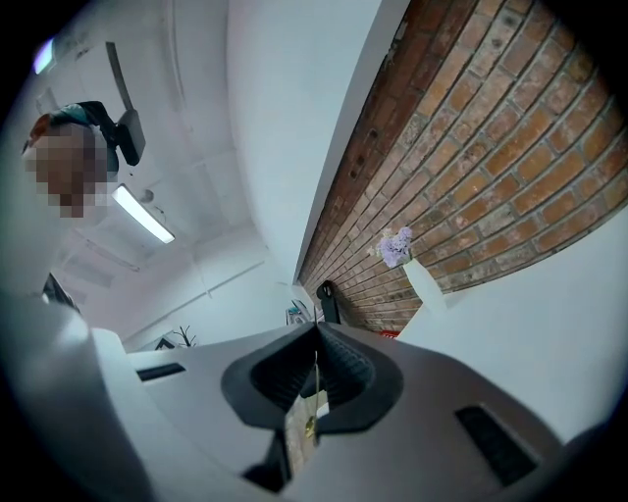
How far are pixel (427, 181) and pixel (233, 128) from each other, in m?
2.13 m

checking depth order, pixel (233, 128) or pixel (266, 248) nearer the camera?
pixel (233, 128)

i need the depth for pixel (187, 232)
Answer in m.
2.35 m

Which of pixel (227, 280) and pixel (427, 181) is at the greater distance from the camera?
pixel (227, 280)

